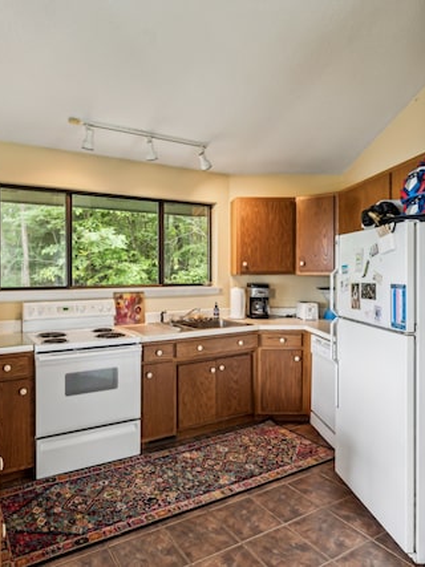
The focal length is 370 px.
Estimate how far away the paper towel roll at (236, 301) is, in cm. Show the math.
Edge pixels: (238, 286), (237, 319)
Real size ≈ 33.2 cm
Size in the image = √((238 - 237)² + (319 - 286)²) = 33 px
Distance = focal length × real size / size in the image = 370 × 33.2 / 33 = 372.2 cm
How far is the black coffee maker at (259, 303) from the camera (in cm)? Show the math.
Edge pixels: (258, 282), (258, 318)
Real size ≈ 37.3 cm
Size in the image = 318 - 282 = 36 px
Distance = focal length × real size / size in the image = 370 × 37.3 / 36 = 383.4 cm
